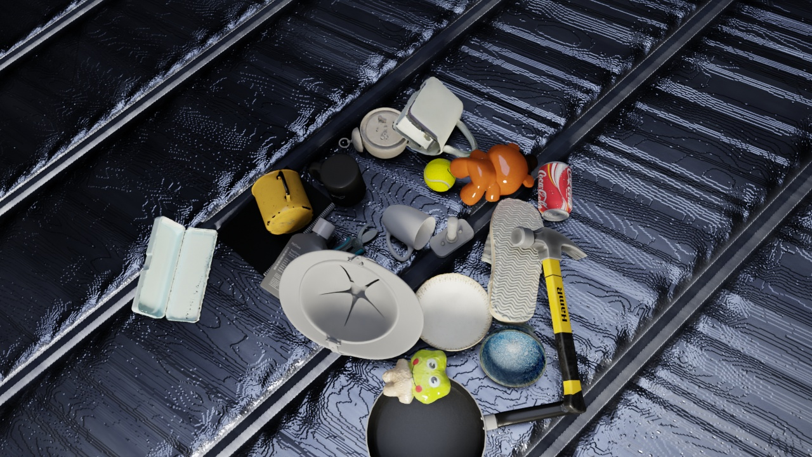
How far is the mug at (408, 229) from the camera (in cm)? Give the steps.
Opposite edges: (404, 205), (404, 261)
Actual size ≈ 11.2 cm
Size in pixels = 261 - 205 = 56 px
Focal length ≈ 580 px
Depth = focal length · actual size / size in pixels = 580 · 11.2 / 56 = 116.0 cm
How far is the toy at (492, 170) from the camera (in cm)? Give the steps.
Opposite edges: (460, 195), (531, 168)
Actual size ≈ 15.0 cm
Size in pixels = √((531 - 460)² + (195 - 168)²) = 76 px
Depth = focal length · actual size / size in pixels = 580 · 15.0 / 76 = 114.5 cm
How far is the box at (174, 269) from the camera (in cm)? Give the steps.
Opposite edges: (182, 225), (157, 318)
Actual size ≈ 19.3 cm
Size in pixels = √((182 - 157)² + (318 - 225)²) = 96 px
Depth = focal length · actual size / size in pixels = 580 · 19.3 / 96 = 116.6 cm
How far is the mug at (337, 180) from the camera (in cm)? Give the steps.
Opposite edges: (325, 158), (360, 201)
Actual size ≈ 11.2 cm
Size in pixels = √((360 - 325)² + (201 - 158)²) = 55 px
Depth = focal length · actual size / size in pixels = 580 · 11.2 / 55 = 118.1 cm
